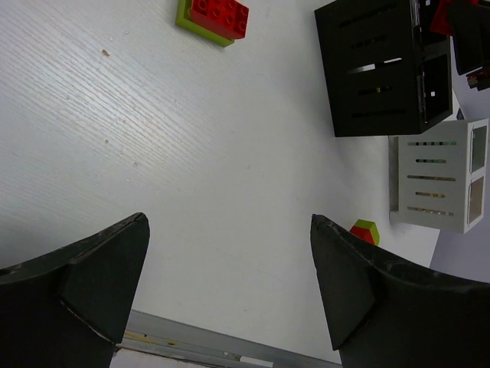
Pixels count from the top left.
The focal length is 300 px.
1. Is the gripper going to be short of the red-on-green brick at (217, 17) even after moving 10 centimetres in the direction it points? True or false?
True
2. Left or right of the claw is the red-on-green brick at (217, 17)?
Left
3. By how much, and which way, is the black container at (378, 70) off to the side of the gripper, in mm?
185 millimetres right
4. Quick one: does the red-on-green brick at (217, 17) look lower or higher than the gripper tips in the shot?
Higher
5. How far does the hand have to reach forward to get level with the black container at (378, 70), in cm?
28.4 centimetres
